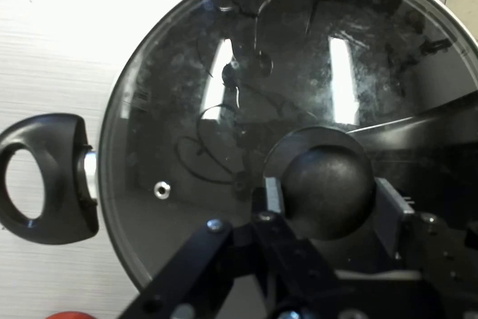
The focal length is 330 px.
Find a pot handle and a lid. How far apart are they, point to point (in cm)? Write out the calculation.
Pot handle: at (66, 139), depth ≈ 20.1 cm
Lid: at (187, 153), depth ≈ 20.2 cm
Offset across the image ≈ 7.4 cm
Depth offset = 20.2 - 20.1 = 0.1 cm
Straight-line distance = sqrt(offset across the image^2 + depth offset^2) = sqrt(7.4^2 + 0.1^2) = 7.4 cm
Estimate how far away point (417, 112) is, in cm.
20.8
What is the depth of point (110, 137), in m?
0.198
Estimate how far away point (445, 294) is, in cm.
8.0
